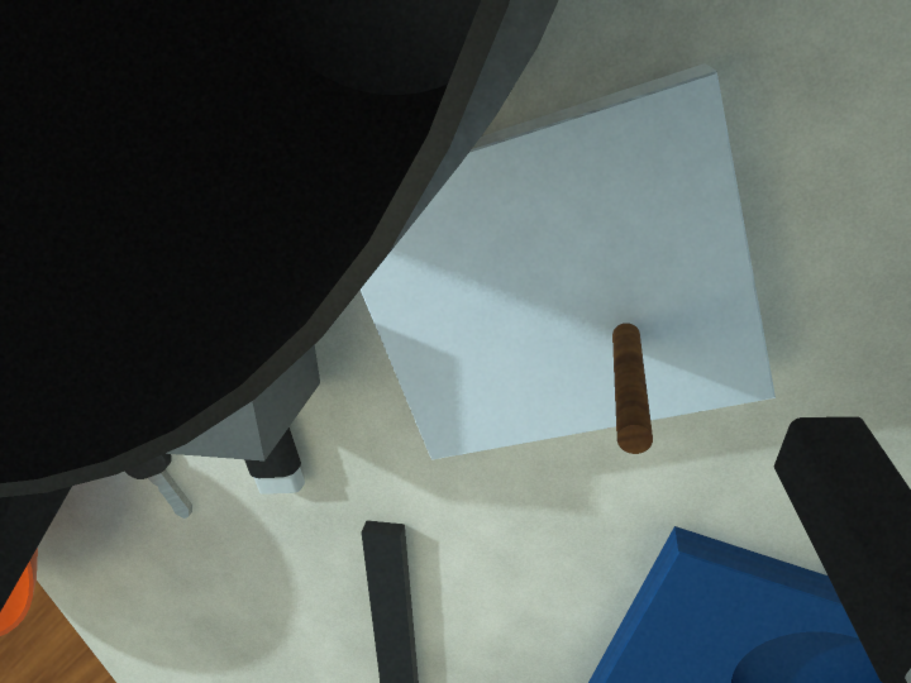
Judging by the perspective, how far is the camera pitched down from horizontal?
approx. 62 degrees
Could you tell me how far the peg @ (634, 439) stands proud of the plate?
approx. 0.05 meters
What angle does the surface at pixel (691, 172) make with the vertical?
approx. 90 degrees
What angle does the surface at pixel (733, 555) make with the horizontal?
approx. 90 degrees
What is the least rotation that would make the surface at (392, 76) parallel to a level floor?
approx. 0 degrees
